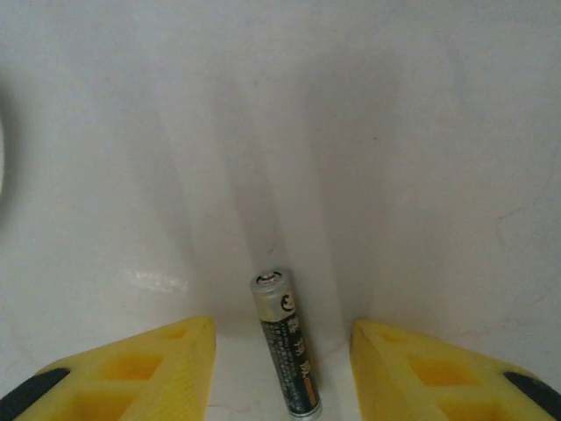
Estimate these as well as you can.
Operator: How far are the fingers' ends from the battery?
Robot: 0.3 inches
